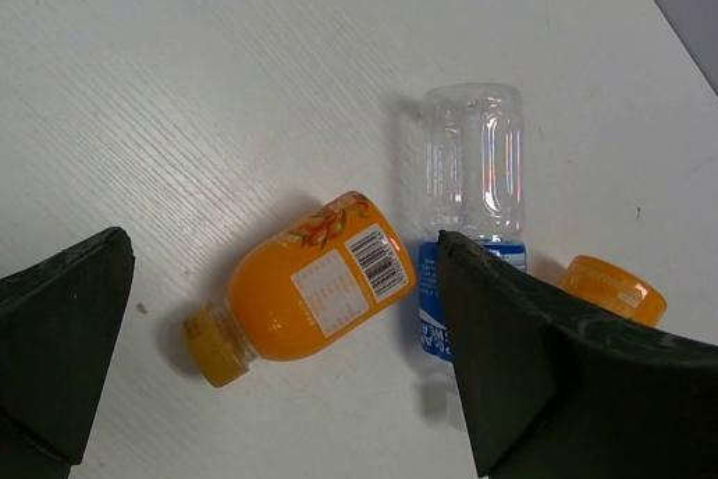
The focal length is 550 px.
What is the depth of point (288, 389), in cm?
31.6
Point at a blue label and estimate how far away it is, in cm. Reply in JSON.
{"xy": [433, 332], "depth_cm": 32.6}
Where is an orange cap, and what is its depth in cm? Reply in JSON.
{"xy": [592, 279], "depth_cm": 35.5}
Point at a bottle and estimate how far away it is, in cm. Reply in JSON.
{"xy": [316, 280], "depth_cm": 25.8}
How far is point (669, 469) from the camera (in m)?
0.058
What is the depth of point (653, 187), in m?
0.467
